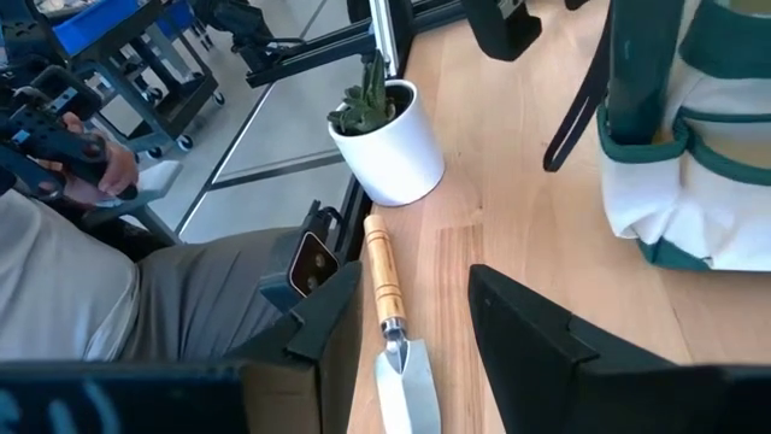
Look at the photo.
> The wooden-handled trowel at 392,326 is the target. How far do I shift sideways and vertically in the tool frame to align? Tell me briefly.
Shift 6 mm left and 89 mm down.
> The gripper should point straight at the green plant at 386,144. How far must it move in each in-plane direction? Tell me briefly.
About 9 mm left and 4 mm up.
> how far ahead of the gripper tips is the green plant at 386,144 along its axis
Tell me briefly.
Around 187 mm to go.
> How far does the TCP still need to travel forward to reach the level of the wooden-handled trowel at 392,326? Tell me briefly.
Still 100 mm.
